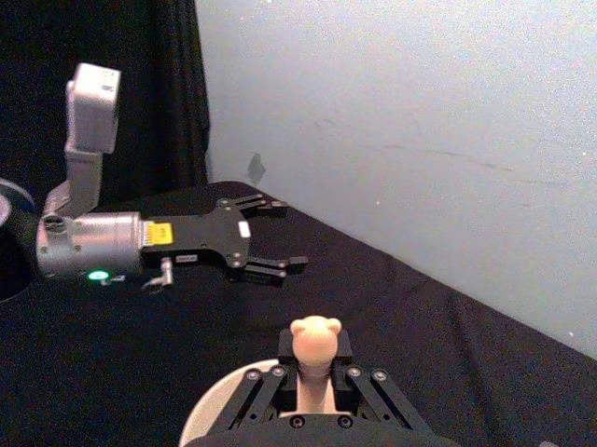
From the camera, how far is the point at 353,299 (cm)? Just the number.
47.7
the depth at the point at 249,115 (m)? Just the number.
0.786
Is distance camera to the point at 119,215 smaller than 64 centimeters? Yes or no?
yes
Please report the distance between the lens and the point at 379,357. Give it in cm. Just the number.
38.8
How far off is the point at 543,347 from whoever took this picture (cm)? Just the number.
40.5
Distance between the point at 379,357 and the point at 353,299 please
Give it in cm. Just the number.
10.0
